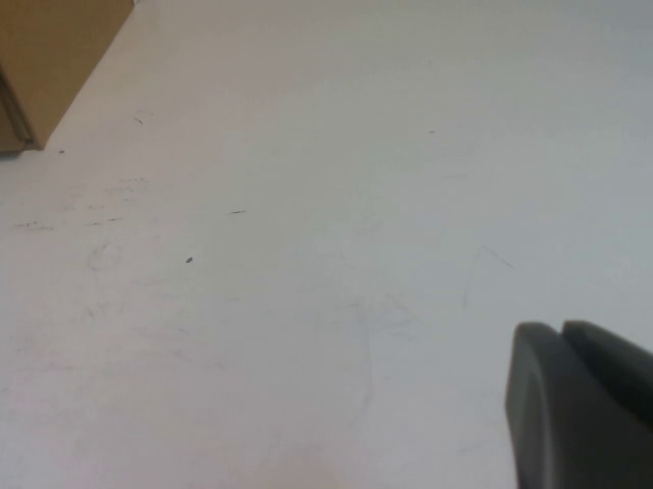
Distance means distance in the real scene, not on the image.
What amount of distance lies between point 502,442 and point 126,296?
0.202 metres

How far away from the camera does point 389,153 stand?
406 mm

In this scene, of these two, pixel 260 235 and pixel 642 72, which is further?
pixel 642 72

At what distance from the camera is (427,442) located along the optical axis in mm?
245

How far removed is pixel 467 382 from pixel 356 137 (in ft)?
0.707

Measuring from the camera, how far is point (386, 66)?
19.84 inches

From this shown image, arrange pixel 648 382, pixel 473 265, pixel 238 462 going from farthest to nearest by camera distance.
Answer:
pixel 473 265
pixel 238 462
pixel 648 382

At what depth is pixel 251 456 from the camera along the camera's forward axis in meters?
0.250

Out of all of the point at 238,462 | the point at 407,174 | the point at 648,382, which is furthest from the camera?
the point at 407,174

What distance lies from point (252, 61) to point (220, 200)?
0.205 metres

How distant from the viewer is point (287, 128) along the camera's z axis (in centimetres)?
44.7

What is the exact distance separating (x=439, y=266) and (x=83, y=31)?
15.73 inches

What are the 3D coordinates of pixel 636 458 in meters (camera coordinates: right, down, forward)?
(0.038, 0.025, 0.075)

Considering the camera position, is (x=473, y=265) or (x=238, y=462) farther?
(x=473, y=265)

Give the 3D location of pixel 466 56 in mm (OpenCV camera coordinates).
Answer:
(119, -157, 500)

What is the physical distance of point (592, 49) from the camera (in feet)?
1.584

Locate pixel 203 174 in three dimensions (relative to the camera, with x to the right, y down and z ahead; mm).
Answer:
(-77, -52, 414)

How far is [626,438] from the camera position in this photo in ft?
0.261

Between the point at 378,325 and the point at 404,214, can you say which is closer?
the point at 378,325

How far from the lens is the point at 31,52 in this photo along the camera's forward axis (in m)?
0.449

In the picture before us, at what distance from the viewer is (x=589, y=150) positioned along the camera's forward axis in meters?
0.381

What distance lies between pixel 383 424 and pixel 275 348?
6.5cm

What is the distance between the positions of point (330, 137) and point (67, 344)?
0.724 feet
